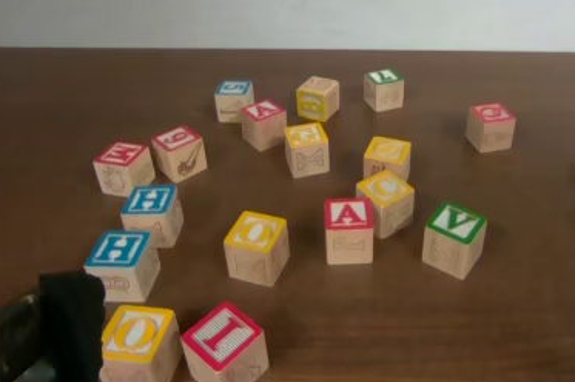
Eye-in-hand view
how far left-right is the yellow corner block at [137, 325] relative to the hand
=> 10.5 centimetres left.
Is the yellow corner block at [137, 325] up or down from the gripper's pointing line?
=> You'd move down.
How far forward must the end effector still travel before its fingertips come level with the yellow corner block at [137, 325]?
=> Approx. 10.6 centimetres.
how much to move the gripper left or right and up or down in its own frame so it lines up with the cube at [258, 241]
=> You'd move 5.4 centimetres left and 12.6 centimetres down.
